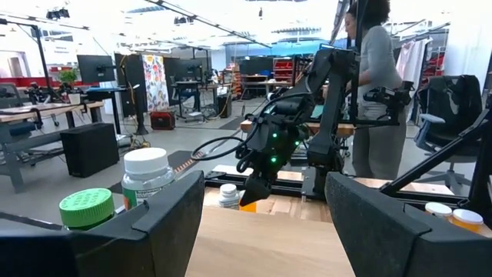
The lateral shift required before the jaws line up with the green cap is 0.157 m left.
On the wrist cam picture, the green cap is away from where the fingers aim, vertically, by 0.078 m down.
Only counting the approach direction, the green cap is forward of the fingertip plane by 0.093 m.
